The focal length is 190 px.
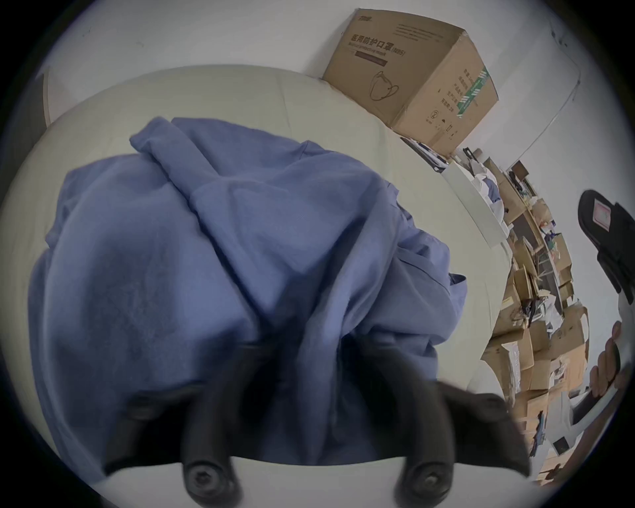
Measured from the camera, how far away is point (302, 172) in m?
0.17

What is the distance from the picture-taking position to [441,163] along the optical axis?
1.572ft

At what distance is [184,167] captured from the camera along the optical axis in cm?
12.4

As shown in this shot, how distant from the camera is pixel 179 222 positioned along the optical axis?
106 mm

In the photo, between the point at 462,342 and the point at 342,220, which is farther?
the point at 462,342

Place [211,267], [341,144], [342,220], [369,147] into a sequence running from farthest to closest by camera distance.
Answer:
1. [369,147]
2. [341,144]
3. [342,220]
4. [211,267]

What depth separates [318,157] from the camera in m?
0.19

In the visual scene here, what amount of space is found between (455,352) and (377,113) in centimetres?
74.8

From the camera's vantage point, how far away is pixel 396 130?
532 millimetres

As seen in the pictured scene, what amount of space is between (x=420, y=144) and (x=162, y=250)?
74.6 centimetres

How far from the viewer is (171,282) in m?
0.09

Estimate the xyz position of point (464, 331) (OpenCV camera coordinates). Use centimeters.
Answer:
(19.7, 10.3, 18.9)

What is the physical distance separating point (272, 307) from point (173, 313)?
62 mm

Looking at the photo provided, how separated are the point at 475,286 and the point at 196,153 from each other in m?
0.44

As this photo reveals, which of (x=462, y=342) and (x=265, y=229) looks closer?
(x=265, y=229)

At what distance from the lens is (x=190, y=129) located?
162 millimetres

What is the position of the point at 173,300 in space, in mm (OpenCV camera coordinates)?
(-83, 26, 86)

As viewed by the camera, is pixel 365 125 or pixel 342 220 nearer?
pixel 342 220

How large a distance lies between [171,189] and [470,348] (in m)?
0.39

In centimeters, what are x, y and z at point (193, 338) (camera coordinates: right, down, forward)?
(-7.0, 4.8, 8.4)

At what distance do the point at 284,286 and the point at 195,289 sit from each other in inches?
2.21

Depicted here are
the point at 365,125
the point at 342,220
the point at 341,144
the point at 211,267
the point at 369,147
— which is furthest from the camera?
the point at 365,125

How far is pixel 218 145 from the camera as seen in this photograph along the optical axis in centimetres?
16.8
